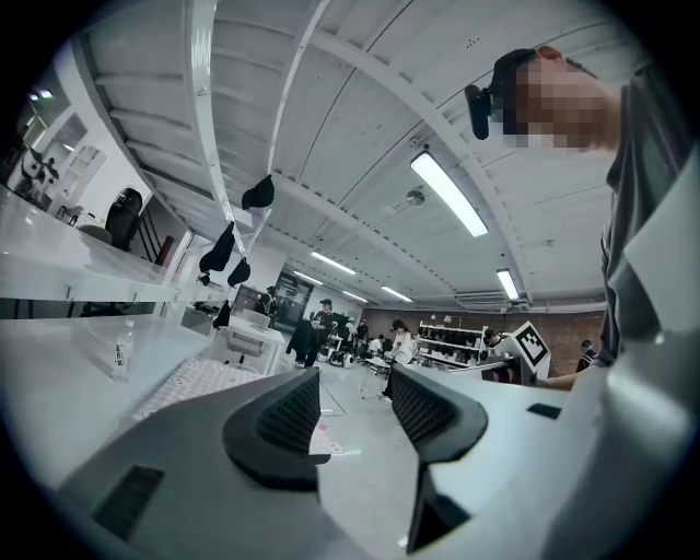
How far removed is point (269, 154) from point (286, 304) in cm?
412.5

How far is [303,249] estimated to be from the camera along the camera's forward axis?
4303mm

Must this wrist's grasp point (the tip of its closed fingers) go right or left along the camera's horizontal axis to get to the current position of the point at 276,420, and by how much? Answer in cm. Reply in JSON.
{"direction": "left", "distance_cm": 4.0}

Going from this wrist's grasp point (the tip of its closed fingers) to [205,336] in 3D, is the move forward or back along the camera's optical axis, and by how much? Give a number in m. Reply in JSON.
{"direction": "forward", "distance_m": 1.053}

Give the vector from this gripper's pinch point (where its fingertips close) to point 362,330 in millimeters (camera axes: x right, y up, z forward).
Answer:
(335, -1459, 4991)

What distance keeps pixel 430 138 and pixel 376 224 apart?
1.609 meters

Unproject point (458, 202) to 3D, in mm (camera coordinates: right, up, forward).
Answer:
(1040, 782, 1352)

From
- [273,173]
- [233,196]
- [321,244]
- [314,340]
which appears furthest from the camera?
[321,244]

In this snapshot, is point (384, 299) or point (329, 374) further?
point (384, 299)

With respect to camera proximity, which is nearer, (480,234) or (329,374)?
(480,234)

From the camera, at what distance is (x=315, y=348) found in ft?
9.288

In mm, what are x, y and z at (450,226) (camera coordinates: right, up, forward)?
(1432, 821, 2136)

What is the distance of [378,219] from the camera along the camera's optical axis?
2546 mm

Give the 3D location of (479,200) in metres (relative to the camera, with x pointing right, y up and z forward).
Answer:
(1.489, 0.963, 1.527)

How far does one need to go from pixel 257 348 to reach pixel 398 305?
413.0cm

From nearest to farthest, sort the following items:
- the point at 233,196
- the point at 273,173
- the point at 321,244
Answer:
1. the point at 233,196
2. the point at 273,173
3. the point at 321,244

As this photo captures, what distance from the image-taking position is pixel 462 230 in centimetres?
209.6

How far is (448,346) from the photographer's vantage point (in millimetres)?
3747

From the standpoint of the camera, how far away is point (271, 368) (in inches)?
62.73

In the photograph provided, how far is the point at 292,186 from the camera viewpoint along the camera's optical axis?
2232 mm

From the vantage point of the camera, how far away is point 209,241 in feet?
4.102

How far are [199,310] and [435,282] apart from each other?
545.9 cm

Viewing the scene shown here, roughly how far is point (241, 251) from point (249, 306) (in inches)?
151.87

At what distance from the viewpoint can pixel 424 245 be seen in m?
2.788

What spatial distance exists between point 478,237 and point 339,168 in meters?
2.196

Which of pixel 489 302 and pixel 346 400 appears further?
pixel 489 302

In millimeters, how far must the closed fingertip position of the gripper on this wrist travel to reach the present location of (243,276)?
1585
